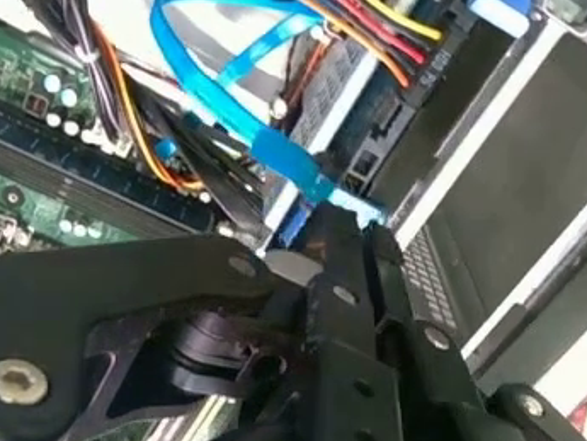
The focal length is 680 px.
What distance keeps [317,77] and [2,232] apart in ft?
0.681

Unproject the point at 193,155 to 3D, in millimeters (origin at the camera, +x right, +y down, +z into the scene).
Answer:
(-43, -27, 296)

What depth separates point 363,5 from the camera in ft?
0.618

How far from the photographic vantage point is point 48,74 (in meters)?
0.336

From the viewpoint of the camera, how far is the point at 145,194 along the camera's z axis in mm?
345

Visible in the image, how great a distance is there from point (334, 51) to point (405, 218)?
78 millimetres

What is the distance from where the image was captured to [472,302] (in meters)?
0.279

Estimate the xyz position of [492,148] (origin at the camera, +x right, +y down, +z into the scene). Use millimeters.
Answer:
(97, -34, 332)

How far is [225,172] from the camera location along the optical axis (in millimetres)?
298

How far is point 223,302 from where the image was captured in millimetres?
104

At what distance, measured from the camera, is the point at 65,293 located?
86 mm

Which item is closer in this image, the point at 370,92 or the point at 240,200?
the point at 370,92

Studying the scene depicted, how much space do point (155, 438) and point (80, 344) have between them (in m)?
0.298

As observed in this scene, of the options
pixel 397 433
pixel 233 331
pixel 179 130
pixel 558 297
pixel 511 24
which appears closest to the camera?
pixel 397 433

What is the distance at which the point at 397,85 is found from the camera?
202mm

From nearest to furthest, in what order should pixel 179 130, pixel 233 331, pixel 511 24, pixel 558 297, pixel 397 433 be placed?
1. pixel 397 433
2. pixel 233 331
3. pixel 511 24
4. pixel 558 297
5. pixel 179 130

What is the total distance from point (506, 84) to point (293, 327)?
121 millimetres

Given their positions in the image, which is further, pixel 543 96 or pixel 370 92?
pixel 543 96

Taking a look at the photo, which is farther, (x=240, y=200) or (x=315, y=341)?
(x=240, y=200)

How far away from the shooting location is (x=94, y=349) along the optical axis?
84mm

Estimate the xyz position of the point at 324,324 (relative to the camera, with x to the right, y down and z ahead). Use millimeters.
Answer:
(5, 16, 105)

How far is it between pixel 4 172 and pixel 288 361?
28.8cm

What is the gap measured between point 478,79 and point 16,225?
27.0cm
